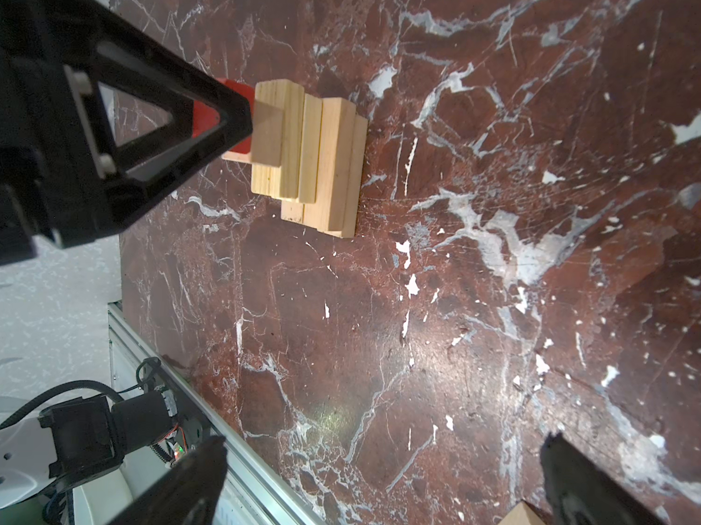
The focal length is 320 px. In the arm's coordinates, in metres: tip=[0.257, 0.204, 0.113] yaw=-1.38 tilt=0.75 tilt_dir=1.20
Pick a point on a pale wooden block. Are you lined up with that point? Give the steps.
Pale wooden block: pixel (325, 214)
Going straight down, the gripper lands at: (492, 351)
Error right in the image ≈ -0.099 m
Error up in the image ≈ 0.072 m
Image right, in the arm's axes = (cos(yaw), sin(yaw)) = (cos(-1.38), sin(-1.38)) = (0.190, -0.982)
Image up, in the arm's axes = (-sin(yaw), cos(yaw)) = (0.982, 0.190)
Move = error right × image right + error up × image up = -0.099 × (0.190, -0.982) + 0.072 × (0.982, 0.190) = (0.052, 0.111) m
Goal = tip + move = (0.257, 0.204) + (0.052, 0.111) = (0.309, 0.315) m
Distance to move = √(0.052² + 0.111²) = 0.123 m
Lined up (within 0.02 m)? 0.123 ≥ 0.02, so no
